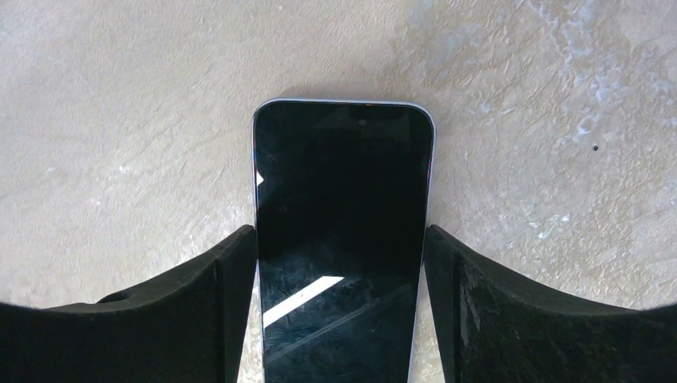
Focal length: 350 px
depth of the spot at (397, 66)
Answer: around 136 millimetres
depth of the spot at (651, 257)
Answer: around 147 millimetres
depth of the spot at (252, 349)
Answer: around 175 millimetres
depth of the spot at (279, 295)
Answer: around 157 millimetres
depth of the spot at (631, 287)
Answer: around 151 millimetres
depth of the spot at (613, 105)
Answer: around 133 millimetres
